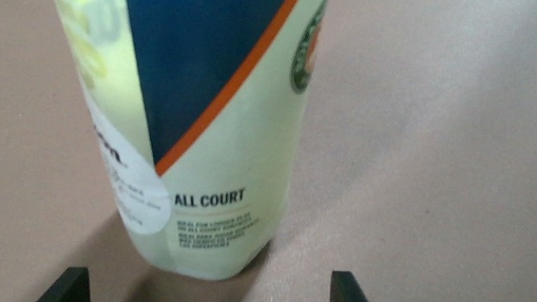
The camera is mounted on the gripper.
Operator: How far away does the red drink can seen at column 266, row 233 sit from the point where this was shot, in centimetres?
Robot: No red drink can in view, so I can't say.
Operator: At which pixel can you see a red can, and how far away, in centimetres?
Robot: I don't see any red can in this image.
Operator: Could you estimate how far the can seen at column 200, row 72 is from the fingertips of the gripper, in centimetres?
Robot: Roughly 10.5 centimeters.
